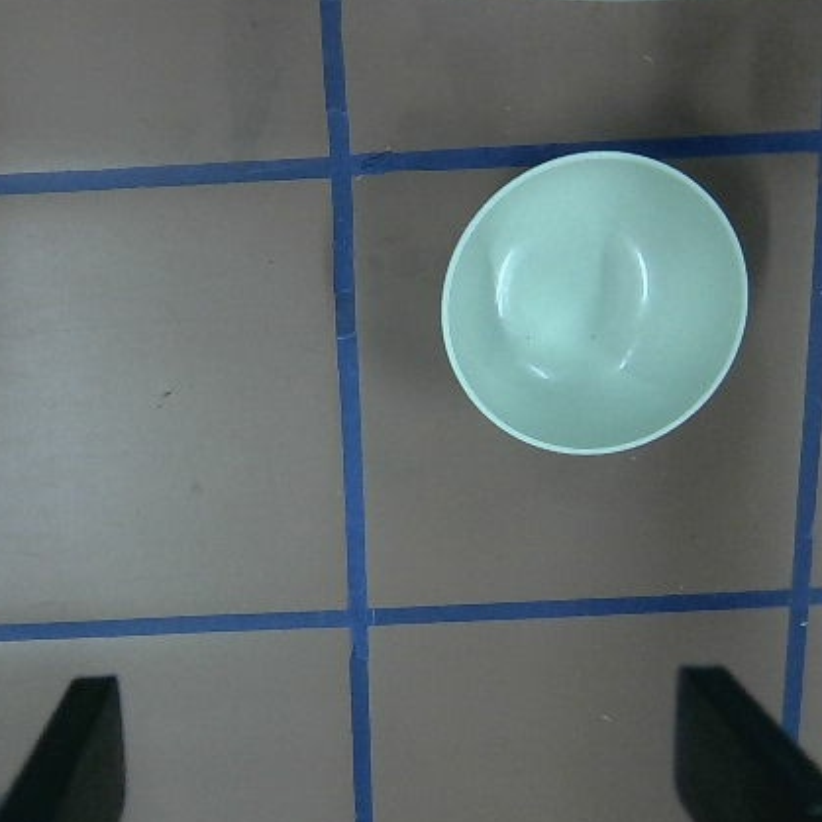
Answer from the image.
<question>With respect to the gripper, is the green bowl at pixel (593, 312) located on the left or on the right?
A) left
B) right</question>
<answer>B)</answer>
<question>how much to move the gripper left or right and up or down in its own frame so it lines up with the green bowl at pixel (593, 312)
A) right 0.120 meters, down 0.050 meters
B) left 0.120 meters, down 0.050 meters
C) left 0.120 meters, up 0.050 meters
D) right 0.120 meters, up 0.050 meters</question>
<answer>D)</answer>
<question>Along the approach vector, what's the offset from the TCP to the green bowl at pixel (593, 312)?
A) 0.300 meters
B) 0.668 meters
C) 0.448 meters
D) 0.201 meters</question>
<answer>A)</answer>
